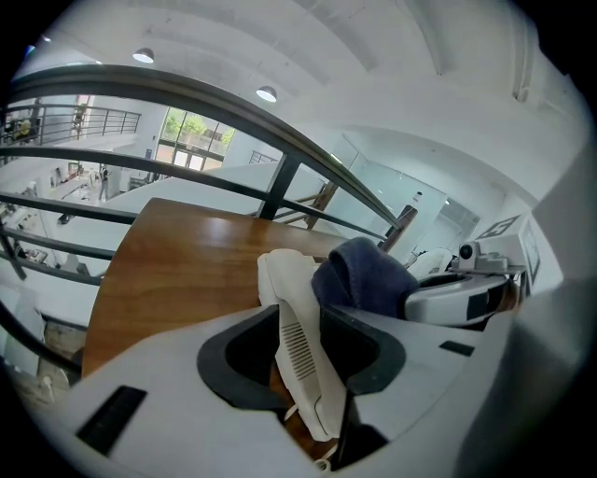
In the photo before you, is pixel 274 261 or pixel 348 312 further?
pixel 274 261

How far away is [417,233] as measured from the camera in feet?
11.364

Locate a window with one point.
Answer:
(191, 132)

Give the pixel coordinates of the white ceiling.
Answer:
(373, 57)

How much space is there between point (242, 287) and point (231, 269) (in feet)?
0.126

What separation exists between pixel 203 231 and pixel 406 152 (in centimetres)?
500.5

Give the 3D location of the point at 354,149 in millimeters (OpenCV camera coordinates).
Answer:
(1898, -3176, 4293)

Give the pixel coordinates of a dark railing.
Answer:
(204,98)

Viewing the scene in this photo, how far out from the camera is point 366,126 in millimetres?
2434

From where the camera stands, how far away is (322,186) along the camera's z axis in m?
2.818

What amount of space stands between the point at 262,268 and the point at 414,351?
0.163m

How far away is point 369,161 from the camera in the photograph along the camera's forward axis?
4586mm

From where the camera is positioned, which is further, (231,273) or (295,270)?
(231,273)

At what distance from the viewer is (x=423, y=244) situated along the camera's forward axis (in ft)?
12.051

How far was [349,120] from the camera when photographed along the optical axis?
2690mm

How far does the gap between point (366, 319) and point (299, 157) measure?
47.5 cm

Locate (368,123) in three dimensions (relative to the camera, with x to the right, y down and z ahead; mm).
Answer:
(1467, -2515, 2361)

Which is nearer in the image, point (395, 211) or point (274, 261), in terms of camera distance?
point (274, 261)

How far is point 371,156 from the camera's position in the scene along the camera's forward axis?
14.052 ft

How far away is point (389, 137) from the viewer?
7.445 feet
